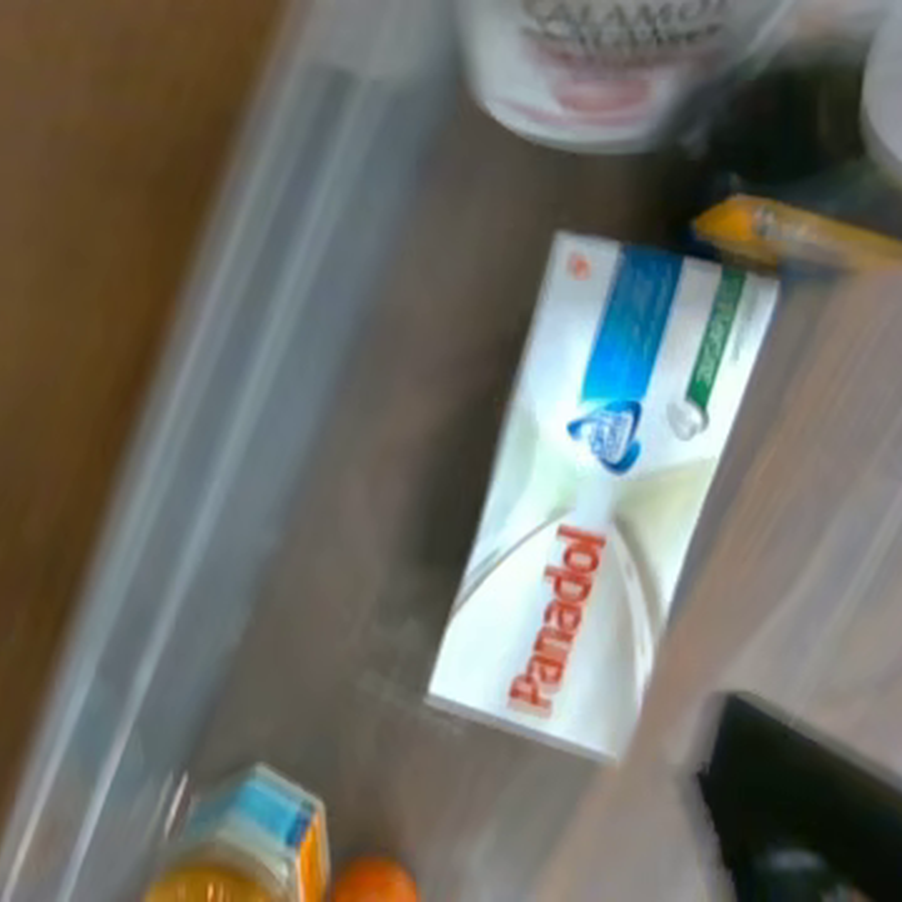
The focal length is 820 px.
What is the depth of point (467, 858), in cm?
24.7
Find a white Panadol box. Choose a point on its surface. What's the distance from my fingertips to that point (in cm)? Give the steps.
Where the fingertips would meet: pixel (329, 741), depth ≈ 9.5 cm
White Panadol box: pixel (650, 321), depth ≈ 19.0 cm
Forward = object depth - fingertip depth = 19.0 - 9.5 = 9.5 cm
Right of the fingertips ≈ 7.4 cm
Down from the fingertips ≈ -6.4 cm
Total distance = sqrt(forward^2 + right^2 + down^2) = sqrt(9.5^2 + 7.4^2 + (-6.4)^2) = 13.6 cm
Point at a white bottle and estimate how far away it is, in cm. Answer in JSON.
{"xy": [590, 66], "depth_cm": 16.0}
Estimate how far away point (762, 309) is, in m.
0.186
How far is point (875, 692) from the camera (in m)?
0.217
